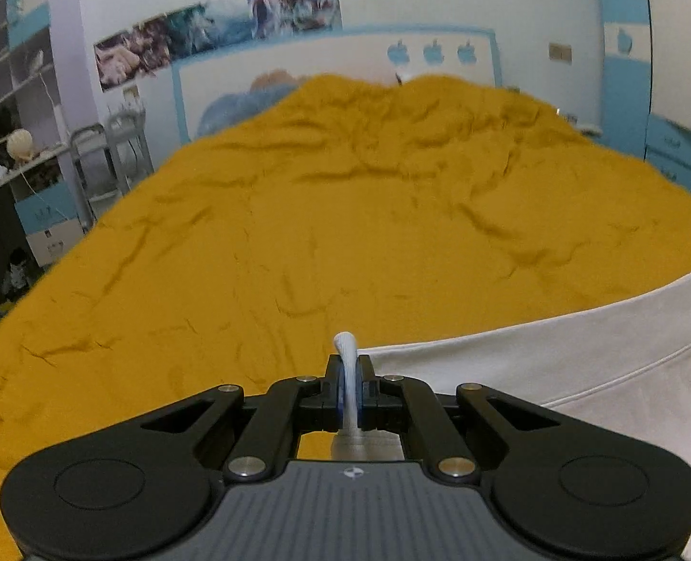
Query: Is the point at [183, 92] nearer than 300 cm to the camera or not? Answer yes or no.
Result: yes
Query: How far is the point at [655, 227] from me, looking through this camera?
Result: 0.408 m
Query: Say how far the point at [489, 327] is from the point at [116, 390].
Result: 0.355 m
